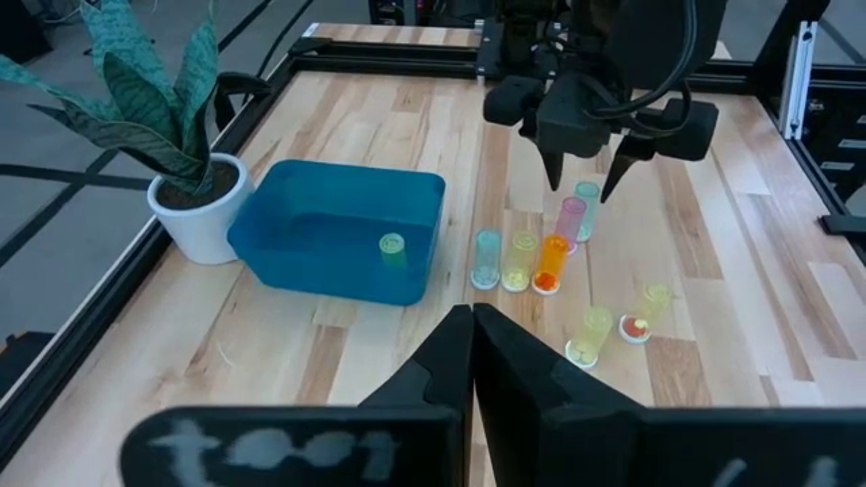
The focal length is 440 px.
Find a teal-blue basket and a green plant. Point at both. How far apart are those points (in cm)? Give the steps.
Teal-blue basket: at (322, 209), depth ≈ 49.3 cm
Green plant: at (125, 130), depth ≈ 31.5 cm
Gap across the image ≈ 10.7 cm
Depth gap = 49.3 − 31.5 = 17.8 cm
Straight-line distance = √(gap across the image² + depth gap²) = √(10.7² + 17.8²) = 20.8 cm
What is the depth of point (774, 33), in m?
0.603
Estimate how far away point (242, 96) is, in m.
0.656
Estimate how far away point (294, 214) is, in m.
0.490
